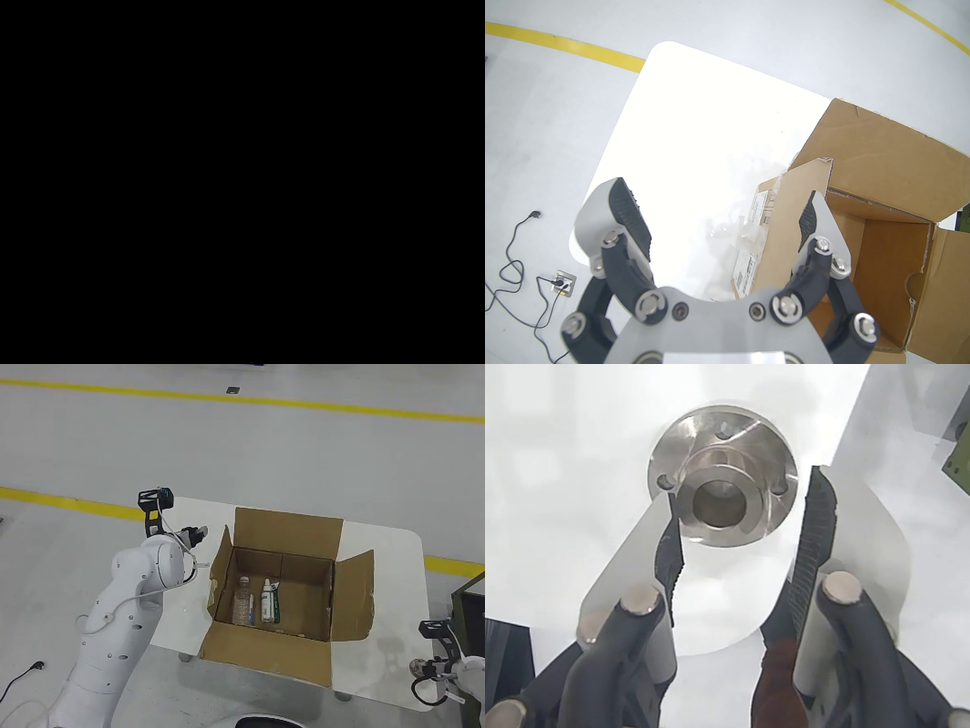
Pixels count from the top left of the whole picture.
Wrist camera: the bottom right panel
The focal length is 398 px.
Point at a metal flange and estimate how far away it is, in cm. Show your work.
Location: (724, 477)
Edge pixels: (678, 418), (771, 532)
Size in pixels = √((771 − 678)² + (532 − 418)²) = 147 px
Actual size ≈ 5.4 cm
Depth = focal length × actual size / size in pixels = 398 × 5.4 / 147 = 14.6 cm
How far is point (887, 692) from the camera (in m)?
0.07
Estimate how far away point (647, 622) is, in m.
0.08
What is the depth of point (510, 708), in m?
0.07
